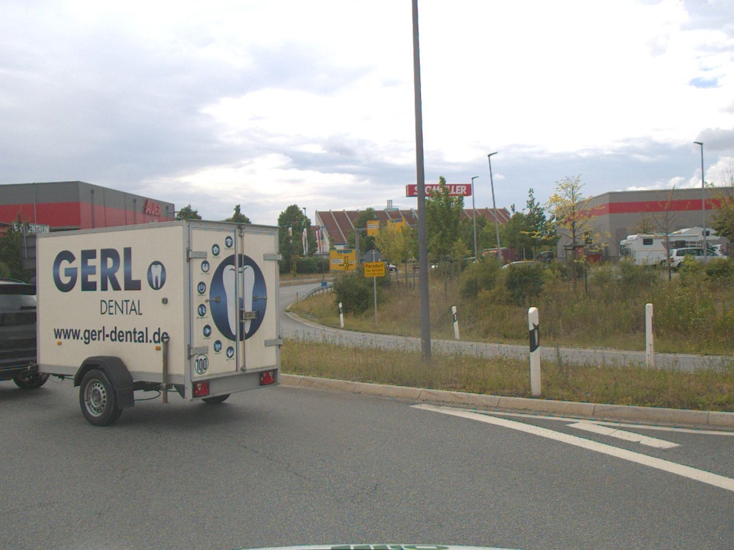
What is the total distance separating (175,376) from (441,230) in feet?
126

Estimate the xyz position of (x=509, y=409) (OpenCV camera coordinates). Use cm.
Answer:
(161, 144, 838)

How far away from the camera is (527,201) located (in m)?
51.3

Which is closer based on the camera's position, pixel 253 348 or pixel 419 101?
pixel 253 348

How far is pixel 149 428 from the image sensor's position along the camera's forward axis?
7.74 metres

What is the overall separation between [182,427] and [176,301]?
1260 mm

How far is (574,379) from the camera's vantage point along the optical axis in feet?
31.5

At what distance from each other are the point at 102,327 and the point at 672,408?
20.1ft

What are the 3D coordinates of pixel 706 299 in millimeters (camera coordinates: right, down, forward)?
(9649, 669, 21260)

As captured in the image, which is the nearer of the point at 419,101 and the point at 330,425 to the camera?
the point at 330,425

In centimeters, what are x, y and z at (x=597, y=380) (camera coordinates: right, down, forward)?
(298, 131, 970)

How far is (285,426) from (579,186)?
75.2 ft

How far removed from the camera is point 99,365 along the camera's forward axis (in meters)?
8.23

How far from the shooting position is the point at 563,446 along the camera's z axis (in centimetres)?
664

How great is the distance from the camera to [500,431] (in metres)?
7.34

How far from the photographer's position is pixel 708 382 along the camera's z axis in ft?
29.9

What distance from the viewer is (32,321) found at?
991 centimetres

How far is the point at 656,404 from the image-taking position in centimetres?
802

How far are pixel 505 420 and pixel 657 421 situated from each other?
4.96 ft

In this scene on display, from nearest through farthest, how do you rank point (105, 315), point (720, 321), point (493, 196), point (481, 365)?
point (105, 315) → point (481, 365) → point (720, 321) → point (493, 196)

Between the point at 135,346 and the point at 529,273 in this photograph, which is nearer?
the point at 135,346

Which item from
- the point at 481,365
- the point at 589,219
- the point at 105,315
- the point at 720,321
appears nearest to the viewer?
the point at 105,315

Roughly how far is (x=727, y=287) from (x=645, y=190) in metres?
55.5
